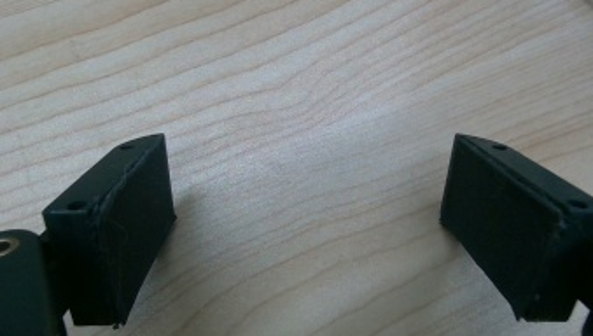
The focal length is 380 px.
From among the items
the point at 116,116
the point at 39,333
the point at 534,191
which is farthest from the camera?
the point at 116,116

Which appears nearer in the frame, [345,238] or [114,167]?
[114,167]

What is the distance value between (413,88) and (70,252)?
4.12 inches

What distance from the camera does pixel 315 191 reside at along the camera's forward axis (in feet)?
0.349

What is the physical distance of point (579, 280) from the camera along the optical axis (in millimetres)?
67

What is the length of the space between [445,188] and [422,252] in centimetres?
1.8

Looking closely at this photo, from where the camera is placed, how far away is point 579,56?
5.20 inches

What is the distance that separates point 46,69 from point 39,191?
0.141 ft

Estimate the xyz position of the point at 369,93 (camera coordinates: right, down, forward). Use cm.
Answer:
(2.3, -2.4, 12.1)

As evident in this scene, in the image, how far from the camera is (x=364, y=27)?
13.3 centimetres

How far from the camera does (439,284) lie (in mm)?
97

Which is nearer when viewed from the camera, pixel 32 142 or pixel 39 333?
pixel 39 333

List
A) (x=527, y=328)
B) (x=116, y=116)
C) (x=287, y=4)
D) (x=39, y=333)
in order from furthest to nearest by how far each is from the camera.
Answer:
(x=287, y=4) > (x=116, y=116) > (x=527, y=328) > (x=39, y=333)

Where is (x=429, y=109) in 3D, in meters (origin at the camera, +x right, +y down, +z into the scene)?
(0.041, -0.018, 0.120)

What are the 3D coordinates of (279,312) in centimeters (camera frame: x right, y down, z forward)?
(-0.4, 3.5, 9.2)

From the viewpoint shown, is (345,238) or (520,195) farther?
(345,238)

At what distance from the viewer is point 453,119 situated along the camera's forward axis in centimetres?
11.9

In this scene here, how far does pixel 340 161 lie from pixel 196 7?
7.6 cm

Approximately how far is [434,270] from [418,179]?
2.6 centimetres

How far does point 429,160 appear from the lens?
0.112 metres

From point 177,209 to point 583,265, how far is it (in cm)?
9.0

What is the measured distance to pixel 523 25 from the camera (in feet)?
0.450

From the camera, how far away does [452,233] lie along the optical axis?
10.2 centimetres
